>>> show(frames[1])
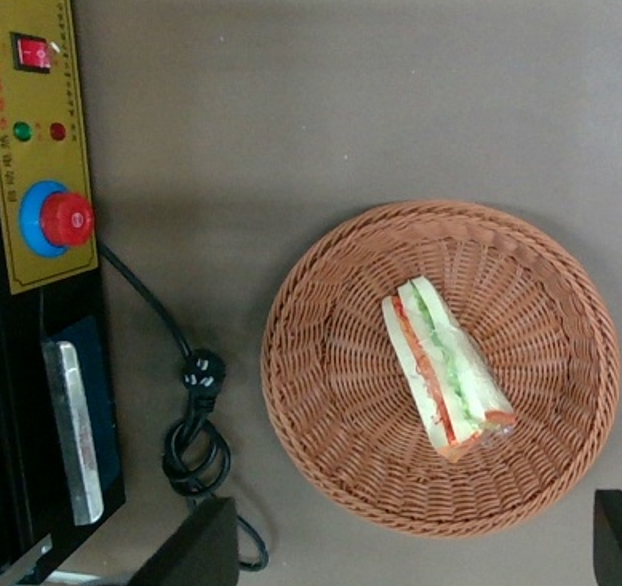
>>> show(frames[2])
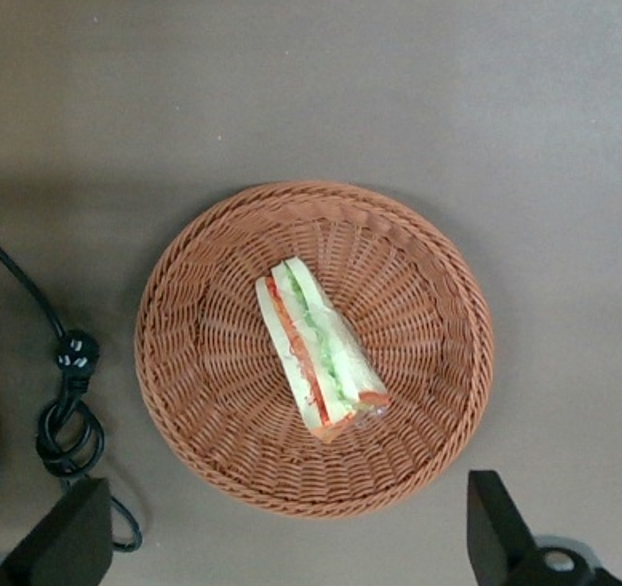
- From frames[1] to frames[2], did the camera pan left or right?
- right
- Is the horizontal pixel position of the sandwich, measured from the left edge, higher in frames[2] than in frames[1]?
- no
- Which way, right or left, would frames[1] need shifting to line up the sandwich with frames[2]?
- left
